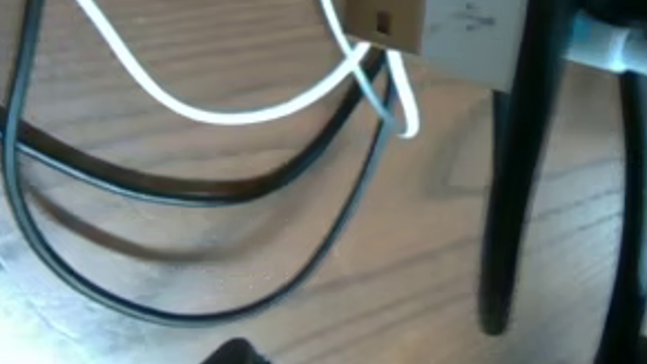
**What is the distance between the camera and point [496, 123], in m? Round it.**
Seen from the camera, point [496, 123] lies at a depth of 0.34 meters.

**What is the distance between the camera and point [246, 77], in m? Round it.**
Seen from the camera, point [246, 77] lies at a depth of 0.27 meters.

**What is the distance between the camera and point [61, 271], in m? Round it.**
Seen from the camera, point [61, 271] lies at a depth of 0.25 meters.

